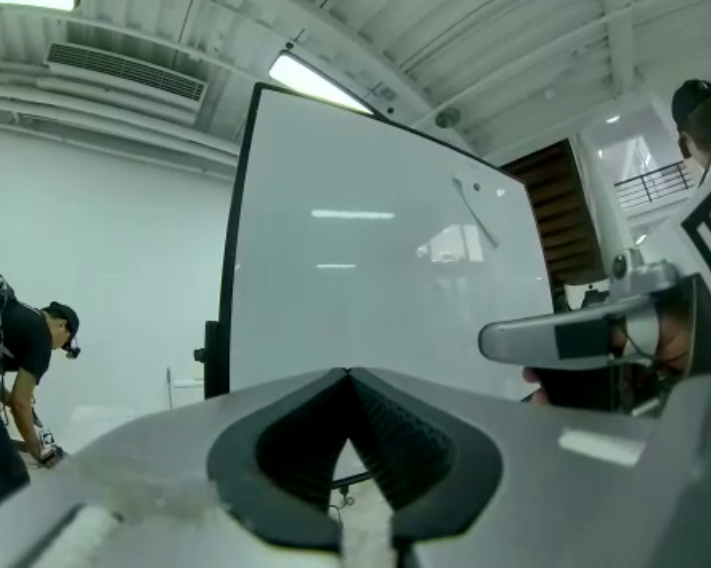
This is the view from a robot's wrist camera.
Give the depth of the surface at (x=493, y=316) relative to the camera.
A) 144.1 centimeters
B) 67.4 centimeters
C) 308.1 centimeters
B)

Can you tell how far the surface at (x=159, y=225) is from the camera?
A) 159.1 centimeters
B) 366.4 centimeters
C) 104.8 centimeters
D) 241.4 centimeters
A)

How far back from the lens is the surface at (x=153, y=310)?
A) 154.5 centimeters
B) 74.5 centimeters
A)

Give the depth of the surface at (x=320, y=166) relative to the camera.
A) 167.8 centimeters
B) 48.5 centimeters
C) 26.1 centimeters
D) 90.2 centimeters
B)

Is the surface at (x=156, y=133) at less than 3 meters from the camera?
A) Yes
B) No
A)

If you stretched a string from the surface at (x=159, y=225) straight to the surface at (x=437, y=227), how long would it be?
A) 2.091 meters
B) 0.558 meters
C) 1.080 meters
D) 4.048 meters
A)

